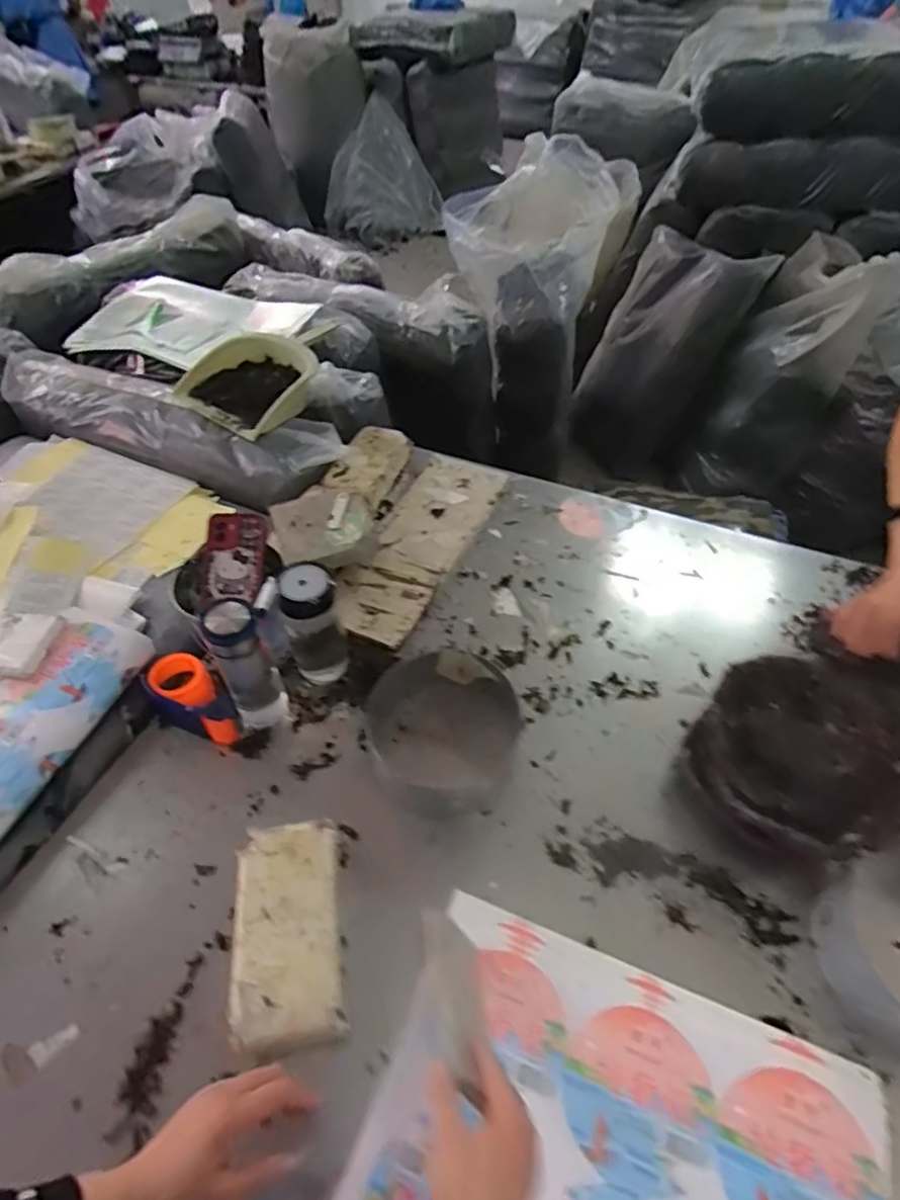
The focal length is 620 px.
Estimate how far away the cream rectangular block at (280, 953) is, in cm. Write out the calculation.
Edges: (278, 825), (289, 1053)
Actual span ≈ 23.6 cm
Span in the image = √((289 − 278)² + (1053 − 825)²) = 228 px
Distance from the camera = focal length × actual span / span in the image = 620 × 23.6 / 228 = 64.2 cm
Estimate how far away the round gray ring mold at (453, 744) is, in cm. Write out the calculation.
Edges: (444, 648), (444, 819)
Actual span ≈ 21.5 cm
Span in the image = 819 − 648 = 171 px
Distance from the camera = focal length × actual span / span in the image = 620 × 21.5 / 171 = 78.0 cm
